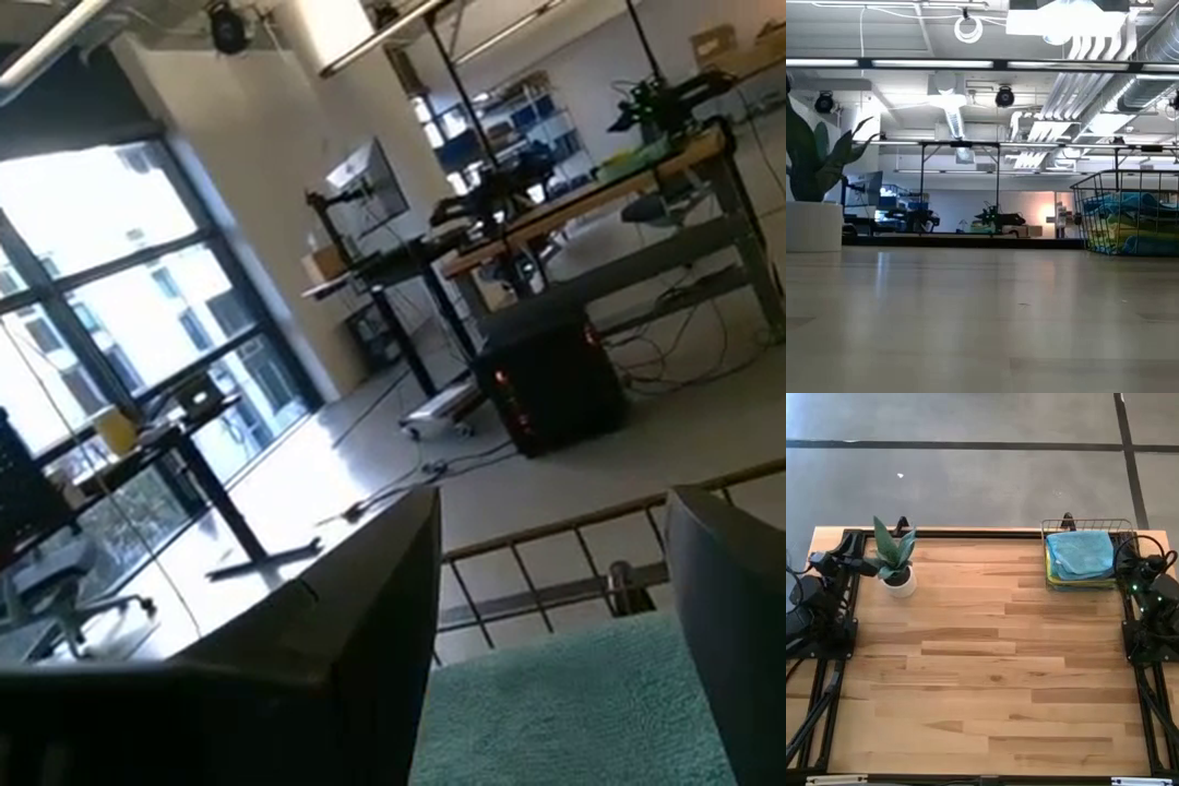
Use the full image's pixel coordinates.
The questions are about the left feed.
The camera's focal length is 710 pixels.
the teal towel at (581, 710) offset left or right of the jaws (millimeters; count left as positive): -20
forward reach from the fingertips to the teal towel at (581, 710) (millimeters): 86
